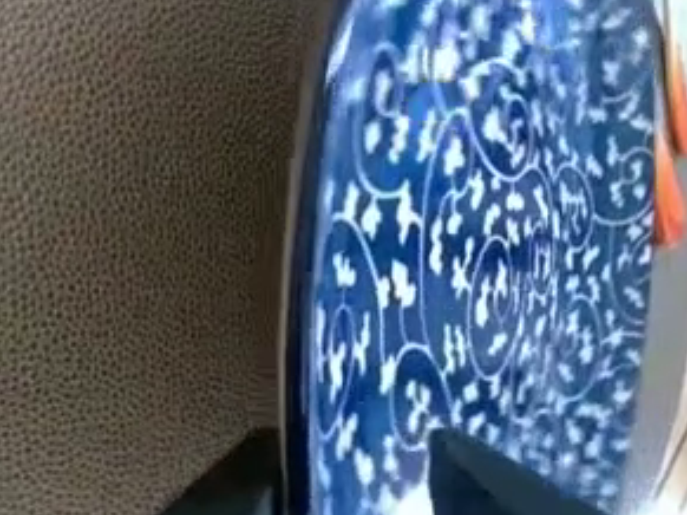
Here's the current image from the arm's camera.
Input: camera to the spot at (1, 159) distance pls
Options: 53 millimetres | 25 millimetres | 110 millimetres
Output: 110 millimetres
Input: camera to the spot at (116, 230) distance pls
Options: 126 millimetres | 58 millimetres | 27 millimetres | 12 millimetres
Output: 126 millimetres
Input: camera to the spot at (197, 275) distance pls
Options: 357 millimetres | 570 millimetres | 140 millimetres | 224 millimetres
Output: 140 millimetres
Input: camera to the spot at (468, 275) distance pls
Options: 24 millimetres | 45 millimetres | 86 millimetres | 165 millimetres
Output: 165 millimetres
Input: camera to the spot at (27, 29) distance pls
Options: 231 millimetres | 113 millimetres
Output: 113 millimetres
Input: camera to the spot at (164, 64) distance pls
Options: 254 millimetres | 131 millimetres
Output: 131 millimetres
